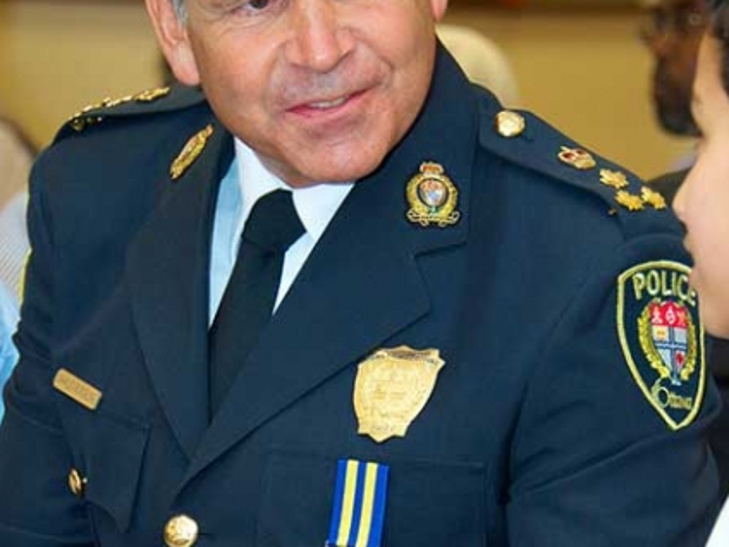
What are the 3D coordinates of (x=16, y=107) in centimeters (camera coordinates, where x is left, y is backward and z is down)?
(106, -593, -50)

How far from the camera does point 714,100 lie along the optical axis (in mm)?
1368

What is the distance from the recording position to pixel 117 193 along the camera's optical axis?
1824mm

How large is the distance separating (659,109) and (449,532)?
236 centimetres

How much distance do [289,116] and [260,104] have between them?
31 millimetres

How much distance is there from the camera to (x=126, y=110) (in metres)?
1.90

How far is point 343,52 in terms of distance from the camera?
5.30 ft

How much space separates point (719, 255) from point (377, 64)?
0.39 meters

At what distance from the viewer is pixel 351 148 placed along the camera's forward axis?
1635 millimetres

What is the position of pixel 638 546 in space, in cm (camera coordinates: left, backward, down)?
(-21, -150, 21)

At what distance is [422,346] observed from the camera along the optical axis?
161 cm

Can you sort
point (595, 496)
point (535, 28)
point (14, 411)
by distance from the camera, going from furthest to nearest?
point (535, 28), point (14, 411), point (595, 496)

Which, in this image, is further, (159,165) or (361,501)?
(159,165)

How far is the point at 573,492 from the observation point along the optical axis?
4.97ft

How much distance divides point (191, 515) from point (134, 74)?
458 centimetres

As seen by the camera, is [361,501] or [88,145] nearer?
[361,501]

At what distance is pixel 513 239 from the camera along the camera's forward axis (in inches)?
63.8

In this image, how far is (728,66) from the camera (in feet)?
4.40

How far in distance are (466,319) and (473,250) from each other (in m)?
0.07

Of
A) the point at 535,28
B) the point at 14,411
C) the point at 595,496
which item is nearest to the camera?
the point at 595,496

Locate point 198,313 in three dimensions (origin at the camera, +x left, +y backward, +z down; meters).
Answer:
(0.14, -1.68, 0.03)

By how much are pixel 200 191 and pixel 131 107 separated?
0.20m

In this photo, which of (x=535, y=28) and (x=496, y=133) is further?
(x=535, y=28)
